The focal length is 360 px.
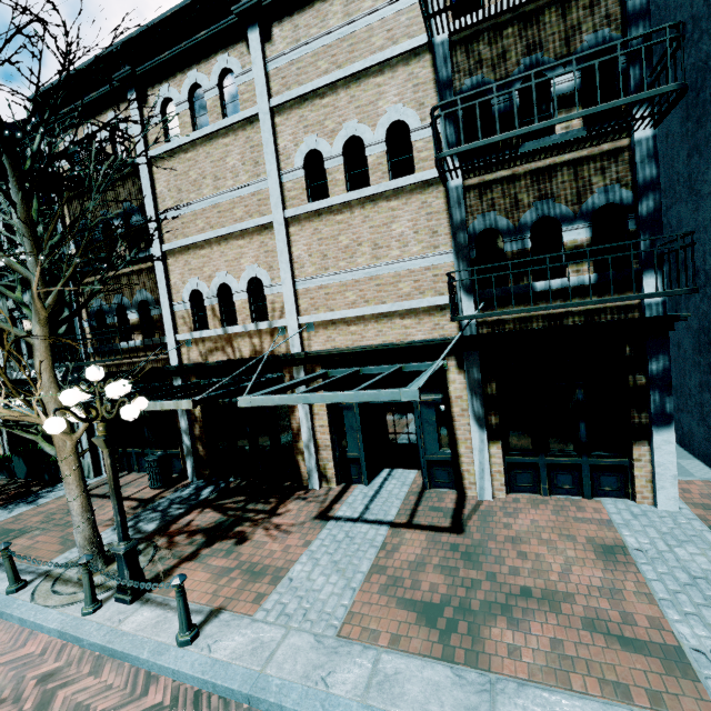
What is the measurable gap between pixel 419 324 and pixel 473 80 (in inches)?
184

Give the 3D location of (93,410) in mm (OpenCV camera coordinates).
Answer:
(-3944, 829, 5359)

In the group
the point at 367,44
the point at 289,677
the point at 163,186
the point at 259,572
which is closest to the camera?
the point at 289,677

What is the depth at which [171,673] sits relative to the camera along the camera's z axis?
4.29 metres

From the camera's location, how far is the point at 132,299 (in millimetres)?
10617

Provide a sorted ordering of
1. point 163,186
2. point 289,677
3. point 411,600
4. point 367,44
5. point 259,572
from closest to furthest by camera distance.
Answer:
point 289,677, point 411,600, point 259,572, point 367,44, point 163,186

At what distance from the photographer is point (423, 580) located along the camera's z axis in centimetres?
526

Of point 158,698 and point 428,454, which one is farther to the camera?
point 428,454

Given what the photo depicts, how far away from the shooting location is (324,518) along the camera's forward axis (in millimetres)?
7375

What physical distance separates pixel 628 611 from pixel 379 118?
9075 millimetres

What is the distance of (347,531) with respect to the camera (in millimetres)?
6742

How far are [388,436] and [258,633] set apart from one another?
545 centimetres

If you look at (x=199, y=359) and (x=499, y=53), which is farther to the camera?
(x=199, y=359)

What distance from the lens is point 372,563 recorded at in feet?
18.9

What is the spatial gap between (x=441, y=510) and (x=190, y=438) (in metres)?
7.19

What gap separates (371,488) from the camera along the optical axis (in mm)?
8438

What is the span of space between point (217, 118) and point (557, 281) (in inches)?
345

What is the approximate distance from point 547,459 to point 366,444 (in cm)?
390

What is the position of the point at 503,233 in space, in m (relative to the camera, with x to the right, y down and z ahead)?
(2.83, -2.32, 6.77)

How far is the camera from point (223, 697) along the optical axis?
4.00 metres

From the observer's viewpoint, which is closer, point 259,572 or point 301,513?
point 259,572

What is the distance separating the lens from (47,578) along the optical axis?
6395mm

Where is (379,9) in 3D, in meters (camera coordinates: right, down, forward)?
(0.48, -6.95, 7.14)
